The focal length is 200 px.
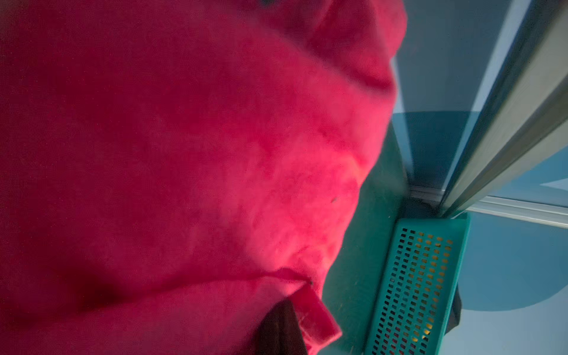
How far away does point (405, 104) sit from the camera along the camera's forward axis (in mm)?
194

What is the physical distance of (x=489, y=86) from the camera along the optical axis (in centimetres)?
15.5

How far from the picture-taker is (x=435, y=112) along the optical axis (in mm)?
199

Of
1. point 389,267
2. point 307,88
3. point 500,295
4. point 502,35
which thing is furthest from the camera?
point 500,295

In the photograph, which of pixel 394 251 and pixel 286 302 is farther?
pixel 394 251

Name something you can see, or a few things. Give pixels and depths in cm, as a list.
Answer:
- basket (415, 292): 35.5 cm

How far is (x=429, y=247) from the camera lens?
0.36m

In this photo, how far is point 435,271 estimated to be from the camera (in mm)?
345

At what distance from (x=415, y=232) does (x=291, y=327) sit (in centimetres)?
39.7

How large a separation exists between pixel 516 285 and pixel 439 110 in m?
0.54

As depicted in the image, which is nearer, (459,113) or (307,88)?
(307,88)

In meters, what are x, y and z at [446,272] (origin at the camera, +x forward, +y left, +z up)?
(0.335, -0.280, -0.133)

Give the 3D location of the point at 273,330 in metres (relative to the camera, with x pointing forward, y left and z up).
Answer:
(0.072, 0.003, -0.049)

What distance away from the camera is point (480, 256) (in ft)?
1.60

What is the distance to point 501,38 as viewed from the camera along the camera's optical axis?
120 millimetres

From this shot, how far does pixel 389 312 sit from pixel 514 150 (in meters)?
0.34

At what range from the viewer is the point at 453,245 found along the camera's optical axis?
13.40 inches

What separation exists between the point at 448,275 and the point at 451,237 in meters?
0.06
